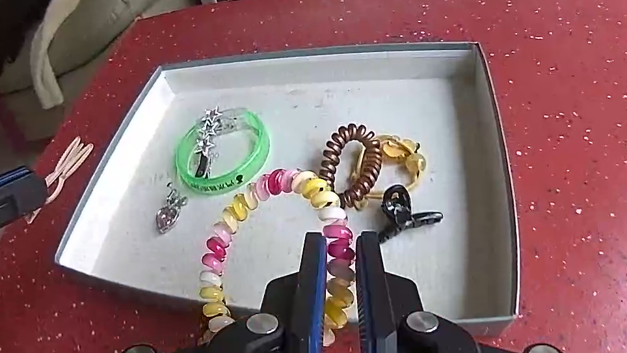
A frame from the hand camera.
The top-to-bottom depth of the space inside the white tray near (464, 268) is 1.1 inches.
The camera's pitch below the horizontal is 51°.
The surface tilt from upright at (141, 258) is 88°.
